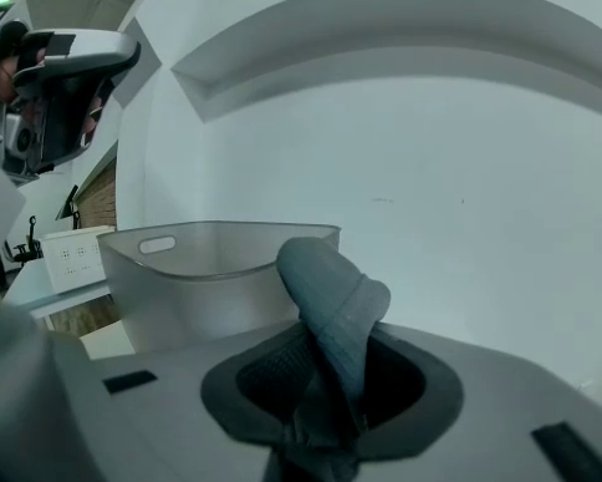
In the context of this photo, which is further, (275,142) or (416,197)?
(275,142)

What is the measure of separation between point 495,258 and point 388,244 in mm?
250

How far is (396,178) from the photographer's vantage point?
0.347 meters

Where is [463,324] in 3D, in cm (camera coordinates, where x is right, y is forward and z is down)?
(37.8, 33.0, 21.2)

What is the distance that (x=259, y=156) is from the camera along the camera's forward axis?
19.18 inches

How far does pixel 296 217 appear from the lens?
0.469 metres

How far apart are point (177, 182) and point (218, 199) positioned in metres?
0.141

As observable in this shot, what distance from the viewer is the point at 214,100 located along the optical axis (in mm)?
531

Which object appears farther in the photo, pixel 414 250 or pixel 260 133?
pixel 260 133

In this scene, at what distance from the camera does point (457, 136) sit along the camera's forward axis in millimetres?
268

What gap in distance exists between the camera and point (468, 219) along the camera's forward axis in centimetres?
29.3

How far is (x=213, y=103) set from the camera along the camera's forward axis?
21.08 inches

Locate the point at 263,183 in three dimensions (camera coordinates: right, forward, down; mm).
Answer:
(-105, 496, -152)

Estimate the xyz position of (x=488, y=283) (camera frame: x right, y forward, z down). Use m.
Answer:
(0.410, 0.290, 0.105)

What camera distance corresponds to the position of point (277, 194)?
1.581 feet

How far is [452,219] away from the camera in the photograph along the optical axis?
1.014ft

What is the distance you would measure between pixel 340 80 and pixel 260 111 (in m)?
0.233

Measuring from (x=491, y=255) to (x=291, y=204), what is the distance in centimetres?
48.8

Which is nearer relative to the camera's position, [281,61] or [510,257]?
[510,257]

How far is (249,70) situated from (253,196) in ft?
1.313

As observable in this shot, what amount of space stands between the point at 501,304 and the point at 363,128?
0.529 m
